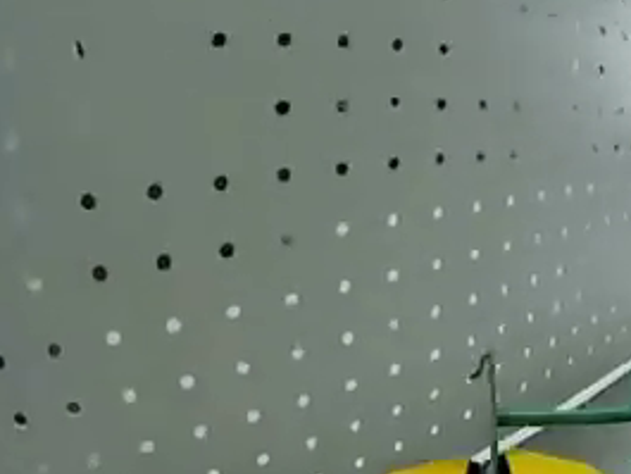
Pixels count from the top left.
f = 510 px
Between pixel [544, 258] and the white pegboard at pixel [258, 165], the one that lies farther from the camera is pixel [544, 258].
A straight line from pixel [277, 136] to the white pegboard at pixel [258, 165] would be 13 mm long.
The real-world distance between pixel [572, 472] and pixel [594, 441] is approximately 279 mm.
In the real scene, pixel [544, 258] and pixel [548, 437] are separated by 141 mm, point to point.
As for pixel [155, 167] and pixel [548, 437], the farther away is pixel [548, 437].
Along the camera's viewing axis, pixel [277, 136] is 192 mm out.
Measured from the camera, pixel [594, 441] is 299 mm away.
